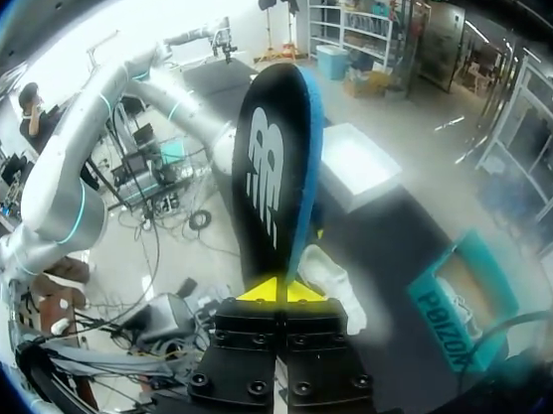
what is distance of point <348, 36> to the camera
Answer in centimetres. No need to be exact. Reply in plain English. The z-distance from the camera to point <348, 36> is 278 centimetres.
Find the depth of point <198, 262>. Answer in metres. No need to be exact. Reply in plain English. Looking through the camera, point <198, 262> is about 1.47 metres away.
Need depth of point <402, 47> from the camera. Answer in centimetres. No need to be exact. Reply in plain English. The depth of point <402, 47> is 212 centimetres.
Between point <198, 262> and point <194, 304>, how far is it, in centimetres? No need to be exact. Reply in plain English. Measured point to point, point <194, 304> and point <198, 262> are 37 centimetres apart.
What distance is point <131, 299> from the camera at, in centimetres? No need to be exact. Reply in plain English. Seen from the camera, point <131, 299> lies at a depth of 128 centimetres.
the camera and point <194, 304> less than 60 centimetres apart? Nope.
